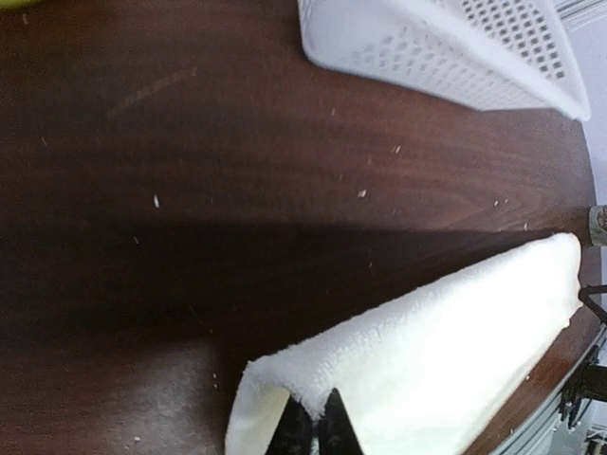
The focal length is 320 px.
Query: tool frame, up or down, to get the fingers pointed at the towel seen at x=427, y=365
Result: Down
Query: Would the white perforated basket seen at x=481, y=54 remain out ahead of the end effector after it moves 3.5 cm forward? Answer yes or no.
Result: Yes
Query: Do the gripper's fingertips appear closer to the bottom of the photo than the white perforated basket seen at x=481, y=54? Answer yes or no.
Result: Yes
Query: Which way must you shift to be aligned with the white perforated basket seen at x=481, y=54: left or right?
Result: Right
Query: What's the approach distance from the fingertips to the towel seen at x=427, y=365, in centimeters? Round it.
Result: ~9 cm
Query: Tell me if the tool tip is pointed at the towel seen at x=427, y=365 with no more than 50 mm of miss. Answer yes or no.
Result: No
